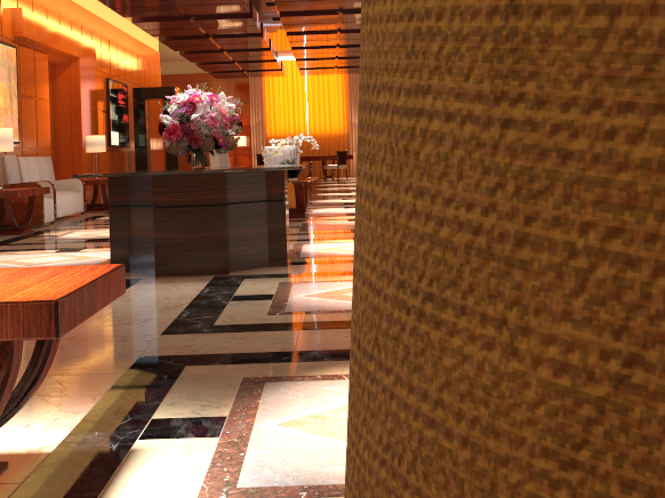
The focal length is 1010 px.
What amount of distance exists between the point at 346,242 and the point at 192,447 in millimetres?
6420

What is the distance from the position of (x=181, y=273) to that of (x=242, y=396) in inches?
145

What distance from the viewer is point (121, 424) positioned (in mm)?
3249

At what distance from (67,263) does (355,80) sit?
1052 inches

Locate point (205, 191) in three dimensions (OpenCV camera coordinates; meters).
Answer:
(-0.90, -0.41, 7.10)

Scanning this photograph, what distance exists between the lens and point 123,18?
23.1 metres

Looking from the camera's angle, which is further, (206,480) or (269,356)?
(269,356)

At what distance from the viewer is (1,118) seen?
13990mm

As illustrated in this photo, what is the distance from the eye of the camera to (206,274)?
716 centimetres

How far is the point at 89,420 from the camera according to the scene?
10.8ft

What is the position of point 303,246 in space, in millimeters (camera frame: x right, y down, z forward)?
(-265, -29, 9160)

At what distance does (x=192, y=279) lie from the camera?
6.97 m

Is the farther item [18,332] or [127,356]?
[127,356]

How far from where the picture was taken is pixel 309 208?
50.4 ft

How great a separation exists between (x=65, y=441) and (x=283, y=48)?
29.0 m

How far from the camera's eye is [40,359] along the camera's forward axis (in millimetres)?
2713

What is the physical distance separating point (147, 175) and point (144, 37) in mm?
19782

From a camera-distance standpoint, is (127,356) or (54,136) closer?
(127,356)

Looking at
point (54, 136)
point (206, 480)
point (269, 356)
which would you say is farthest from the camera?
point (54, 136)

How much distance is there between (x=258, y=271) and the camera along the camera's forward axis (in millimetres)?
7311

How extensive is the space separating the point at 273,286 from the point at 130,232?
5.15 feet

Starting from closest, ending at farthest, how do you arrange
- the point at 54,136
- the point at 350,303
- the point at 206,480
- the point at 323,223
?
the point at 206,480
the point at 350,303
the point at 323,223
the point at 54,136

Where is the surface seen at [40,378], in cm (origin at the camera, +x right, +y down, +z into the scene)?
(-77, 34, 272)
